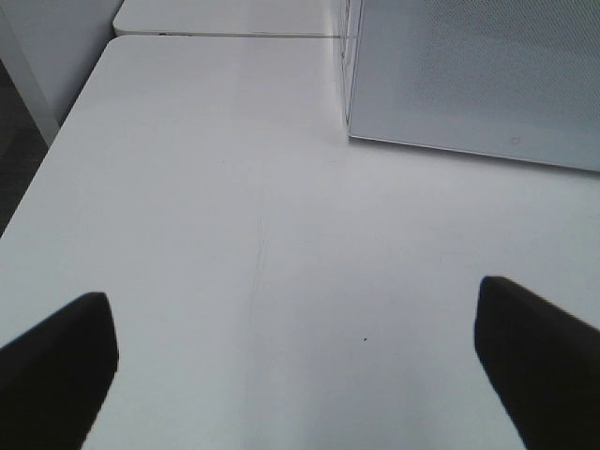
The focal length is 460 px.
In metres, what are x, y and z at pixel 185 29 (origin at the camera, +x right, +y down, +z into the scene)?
(-0.167, -0.259, 0.689)

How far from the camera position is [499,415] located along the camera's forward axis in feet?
1.080

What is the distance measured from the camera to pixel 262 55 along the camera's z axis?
0.641 meters

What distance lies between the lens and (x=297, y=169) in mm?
495

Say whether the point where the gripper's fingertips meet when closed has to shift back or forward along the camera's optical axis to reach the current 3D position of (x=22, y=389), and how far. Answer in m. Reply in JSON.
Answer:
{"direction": "back", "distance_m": 0.038}

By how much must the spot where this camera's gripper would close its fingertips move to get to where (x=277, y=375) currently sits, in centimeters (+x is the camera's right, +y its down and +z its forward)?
(-1.6, 9.6, 22.8)

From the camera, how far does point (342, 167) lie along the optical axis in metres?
0.497

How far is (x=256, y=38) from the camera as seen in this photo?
669 mm

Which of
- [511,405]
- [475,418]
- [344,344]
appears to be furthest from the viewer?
[344,344]

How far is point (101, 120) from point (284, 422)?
404 millimetres

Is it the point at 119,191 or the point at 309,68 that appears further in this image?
the point at 309,68

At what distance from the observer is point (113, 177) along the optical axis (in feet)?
1.601

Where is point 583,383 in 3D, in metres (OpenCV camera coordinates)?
(0.050, 0.031, 0.081)

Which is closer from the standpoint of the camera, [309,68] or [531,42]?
[531,42]

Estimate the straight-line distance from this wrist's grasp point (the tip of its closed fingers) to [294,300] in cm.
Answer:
27.4

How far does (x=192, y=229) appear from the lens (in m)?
0.441

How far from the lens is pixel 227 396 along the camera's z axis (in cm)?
33.9

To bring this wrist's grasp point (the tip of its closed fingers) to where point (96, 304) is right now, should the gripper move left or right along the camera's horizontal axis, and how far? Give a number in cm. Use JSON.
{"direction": "left", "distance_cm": 4.8}

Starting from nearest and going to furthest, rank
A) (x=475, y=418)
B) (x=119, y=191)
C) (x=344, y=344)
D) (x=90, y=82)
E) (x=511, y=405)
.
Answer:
(x=511, y=405) < (x=475, y=418) < (x=344, y=344) < (x=119, y=191) < (x=90, y=82)

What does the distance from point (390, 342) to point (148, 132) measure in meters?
0.355

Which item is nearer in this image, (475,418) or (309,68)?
(475,418)

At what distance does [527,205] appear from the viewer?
1.496 ft

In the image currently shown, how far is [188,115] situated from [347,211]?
0.235m

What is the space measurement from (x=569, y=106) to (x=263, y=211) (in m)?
0.308

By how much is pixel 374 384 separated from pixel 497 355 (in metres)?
0.251

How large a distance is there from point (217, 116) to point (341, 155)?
16.0cm

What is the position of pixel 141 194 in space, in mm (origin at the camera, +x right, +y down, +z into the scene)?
(-160, -10, 472)
